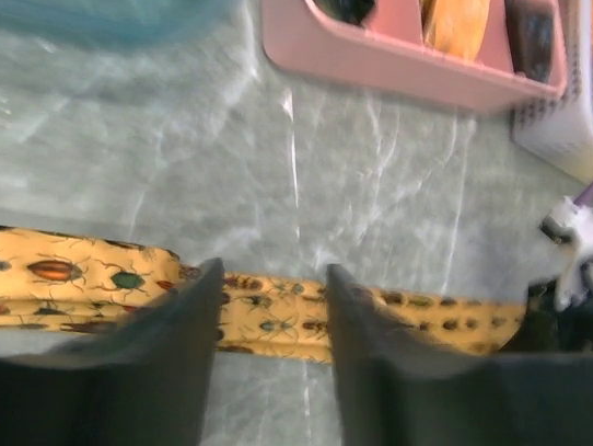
Q1. Which is further into the scene, the point at (358, 414) or the point at (232, 179)?
A1. That's the point at (232, 179).

Q2. Which is further into the scene, the point at (138, 82) or the point at (431, 182)?
A2. That's the point at (431, 182).

Q3. Which is further into the scene, the point at (123, 426) or the point at (441, 170)?
A3. That's the point at (441, 170).

Q4. How far into the scene is the point at (202, 79), counting from the camera? No need to be exact.
A4. Around 0.32 m.

Q5. In the actual world, the point at (138, 82) is how far from the point at (441, 170)? No need to be exact.
A5. Best guess: 0.30 m.

Q6. Give an estimate of the distance between the point at (232, 179) and the point at (202, 79). No need to be exact.
A6. Just about 0.08 m.

